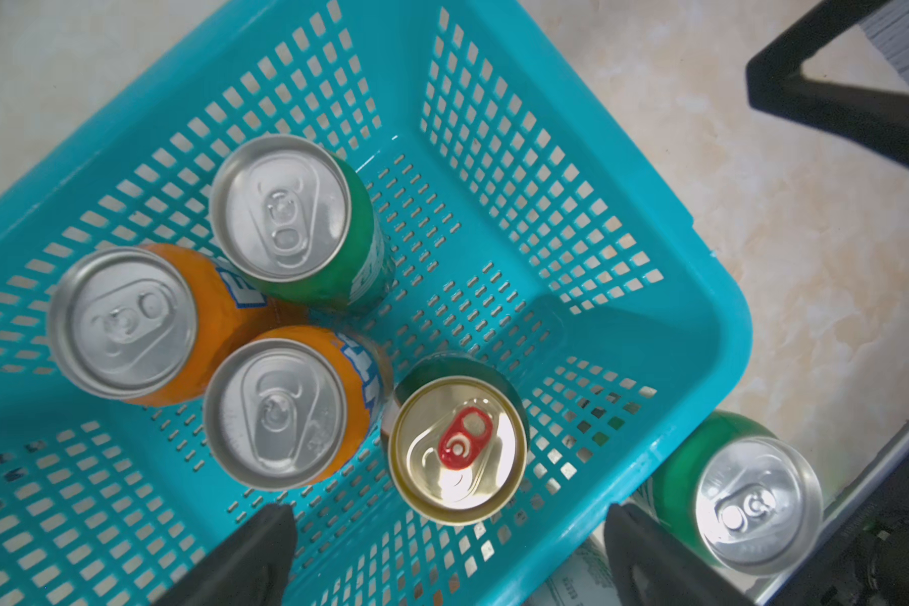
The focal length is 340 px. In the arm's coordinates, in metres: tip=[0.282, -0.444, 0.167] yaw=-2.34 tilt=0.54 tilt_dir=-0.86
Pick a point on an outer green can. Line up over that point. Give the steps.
Outer green can: pixel (757, 506)
Spot straight below the gripper: (434, 468)
Error right in the image ≈ 0.132 m
Error up in the image ≈ -0.018 m
Image right, in the arm's axes = (cos(yaw), sin(yaw)) = (cos(-2.34), sin(-2.34)) = (-0.696, -0.718)
Image up, in the arm's axes = (-sin(yaw), cos(yaw)) = (0.718, -0.696)
Move = error right × image right + error up × image up = 0.132 × (-0.696, -0.718) + (-0.018) × (0.718, -0.696) = (-0.105, -0.082) m
Goal = tip + move = (0.282, -0.444) + (-0.105, -0.082) = (0.177, -0.526) m
Distance to move = √((-0.105)² + (-0.082)²) = 0.133 m
Lined up before moving (within 0.02 m)? 0.133 ≥ 0.02, so no
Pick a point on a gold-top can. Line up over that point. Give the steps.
Gold-top can: pixel (459, 448)
Spot straight below the gripper: (434, 468)
Error right in the image ≈ 0.009 m
Error up in the image ≈ 0.007 m
Image right, in the arm's axes = (cos(yaw), sin(yaw)) = (cos(-2.34), sin(-2.34)) = (-0.696, -0.718)
Image up, in the arm's axes = (-sin(yaw), cos(yaw)) = (0.718, -0.696)
Move = error right × image right + error up × image up = 0.009 × (-0.696, -0.718) + 0.007 × (0.718, -0.696) = (-0.001, -0.011) m
Goal = tip + move = (0.282, -0.444) + (-0.001, -0.011) = (0.281, -0.455) m
Distance to move = √((-0.001)² + (-0.011)²) = 0.011 m
Lined up before moving (within 0.02 m)? 0.011 < 0.02, so yes
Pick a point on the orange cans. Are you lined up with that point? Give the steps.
Orange cans: pixel (277, 415)
Spot straight below the gripper: (434, 468)
Error right in the image ≈ -0.059 m
Error up in the image ≈ 0.019 m
Image right, in the arm's axes = (cos(yaw), sin(yaw)) = (cos(-2.34), sin(-2.34)) = (-0.696, -0.718)
Image up, in the arm's axes = (-sin(yaw), cos(yaw)) = (0.718, -0.696)
Move = error right × image right + error up × image up = -0.059 × (-0.696, -0.718) + 0.019 × (0.718, -0.696) = (0.055, 0.029) m
Goal = tip + move = (0.282, -0.444) + (0.055, 0.029) = (0.337, -0.415) m
Distance to move = √(0.055² + 0.029²) = 0.062 m
Lined up (within 0.02 m)? 0.062 ≥ 0.02, so no
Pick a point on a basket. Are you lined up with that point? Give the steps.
Basket: pixel (704, 314)
Spot straight below the gripper: (434, 468)
Error right in the image ≈ 0.120 m
Error up in the image ≈ 0.056 m
Image right, in the arm's axes = (cos(yaw), sin(yaw)) = (cos(-2.34), sin(-2.34)) = (-0.696, -0.718)
Image up, in the arm's axes = (-sin(yaw), cos(yaw)) = (0.718, -0.696)
Move = error right × image right + error up × image up = 0.120 × (-0.696, -0.718) + 0.056 × (0.718, -0.696) = (-0.043, -0.125) m
Goal = tip + move = (0.282, -0.444) + (-0.043, -0.125) = (0.239, -0.569) m
Distance to move = √((-0.043)² + (-0.125)²) = 0.132 m
Lined up (within 0.02 m)? 0.132 ≥ 0.02, so no
